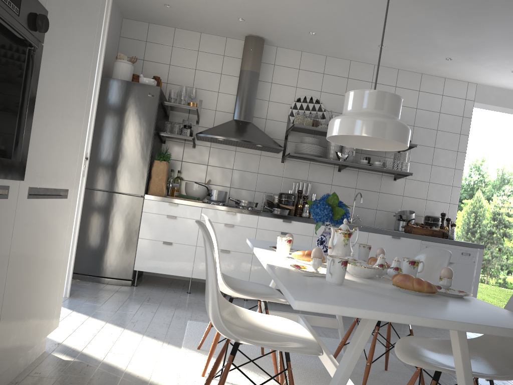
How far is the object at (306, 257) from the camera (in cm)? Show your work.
Edges: (291, 253), (325, 259)
True size ≈ 15.9 cm
Size in pixels = √((325 - 291)² + (259 - 253)²) = 35 px
Focal length ≈ 440 px
Distance from the camera = focal length × true size / size in pixels = 440 × 15.9 / 35 = 199.9 cm
